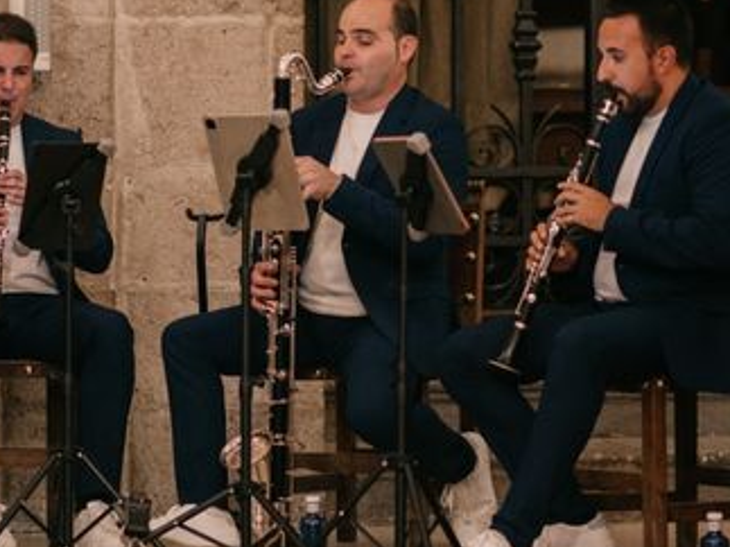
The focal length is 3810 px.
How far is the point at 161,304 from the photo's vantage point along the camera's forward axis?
403 inches

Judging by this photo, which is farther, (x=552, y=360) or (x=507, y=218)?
(x=507, y=218)

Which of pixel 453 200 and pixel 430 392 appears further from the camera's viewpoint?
pixel 430 392

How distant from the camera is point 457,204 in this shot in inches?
337

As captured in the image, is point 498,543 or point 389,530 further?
point 389,530

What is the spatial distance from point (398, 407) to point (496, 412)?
377 mm

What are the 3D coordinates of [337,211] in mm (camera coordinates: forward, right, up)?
(8895, -63, 145)

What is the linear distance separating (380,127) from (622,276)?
88cm

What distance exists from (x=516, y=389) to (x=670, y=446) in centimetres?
195

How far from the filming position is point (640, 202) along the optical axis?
8.72 metres

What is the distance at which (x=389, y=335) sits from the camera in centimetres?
910

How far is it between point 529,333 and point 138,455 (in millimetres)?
1786

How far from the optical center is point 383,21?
365 inches

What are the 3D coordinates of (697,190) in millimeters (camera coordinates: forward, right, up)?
(8499, 737, 183)

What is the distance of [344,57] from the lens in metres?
9.31

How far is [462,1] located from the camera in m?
10.8

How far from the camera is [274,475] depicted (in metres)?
9.19

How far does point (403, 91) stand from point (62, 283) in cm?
97

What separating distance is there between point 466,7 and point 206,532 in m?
2.34

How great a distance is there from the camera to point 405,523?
8.89 metres

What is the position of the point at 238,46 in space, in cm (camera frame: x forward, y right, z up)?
(1025, -34, 61)
